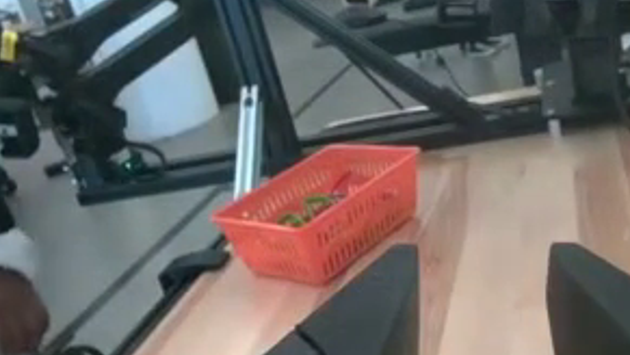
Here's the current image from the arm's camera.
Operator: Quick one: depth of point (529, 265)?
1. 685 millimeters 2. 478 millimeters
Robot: 2.
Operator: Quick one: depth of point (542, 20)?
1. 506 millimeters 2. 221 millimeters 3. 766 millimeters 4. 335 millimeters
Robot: 1.
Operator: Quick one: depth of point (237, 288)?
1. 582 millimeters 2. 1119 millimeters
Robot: 1.
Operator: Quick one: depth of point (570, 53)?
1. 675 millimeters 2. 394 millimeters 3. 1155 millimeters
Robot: 1.
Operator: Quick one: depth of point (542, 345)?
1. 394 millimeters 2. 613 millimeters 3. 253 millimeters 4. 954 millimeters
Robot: 1.
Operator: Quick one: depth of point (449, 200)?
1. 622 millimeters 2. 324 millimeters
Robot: 1.
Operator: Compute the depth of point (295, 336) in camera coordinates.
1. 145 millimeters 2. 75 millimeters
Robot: 2.
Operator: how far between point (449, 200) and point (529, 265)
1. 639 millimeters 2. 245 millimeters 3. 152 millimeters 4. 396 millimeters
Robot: 3.
